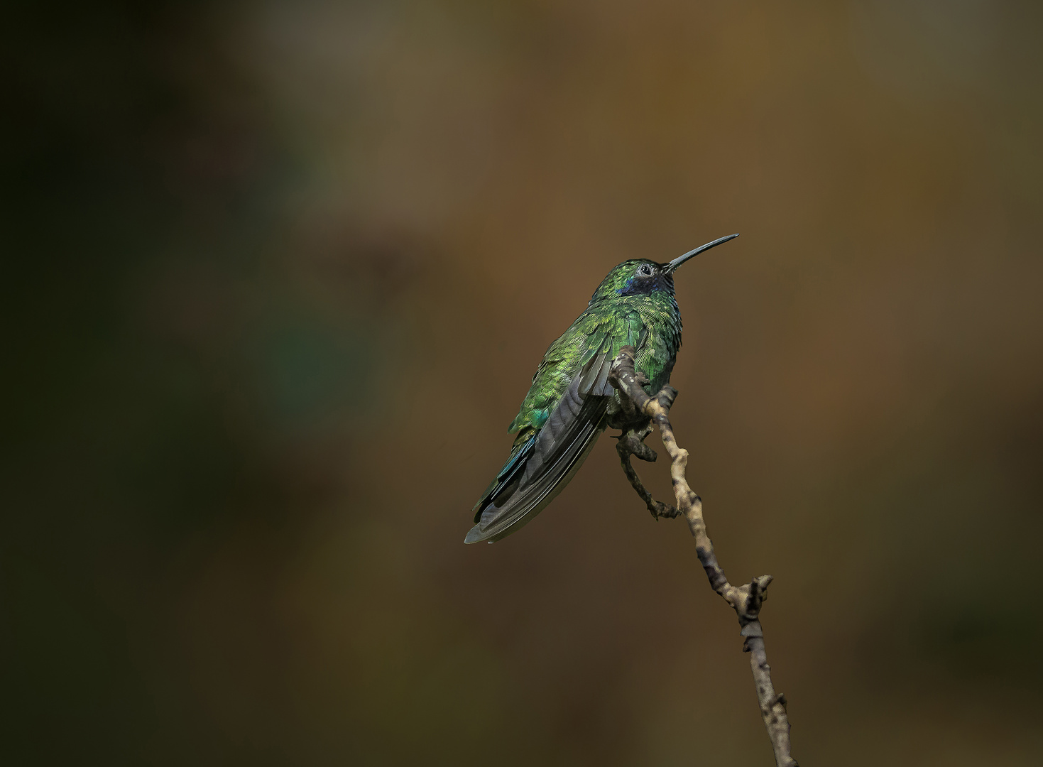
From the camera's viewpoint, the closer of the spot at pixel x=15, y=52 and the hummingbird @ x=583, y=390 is the hummingbird @ x=583, y=390.
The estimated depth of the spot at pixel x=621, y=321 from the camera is 0.270 m.
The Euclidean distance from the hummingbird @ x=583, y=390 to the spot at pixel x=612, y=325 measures 0.028 m.
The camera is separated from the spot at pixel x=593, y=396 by 0.252 m.
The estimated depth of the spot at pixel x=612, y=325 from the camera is 0.269 m.
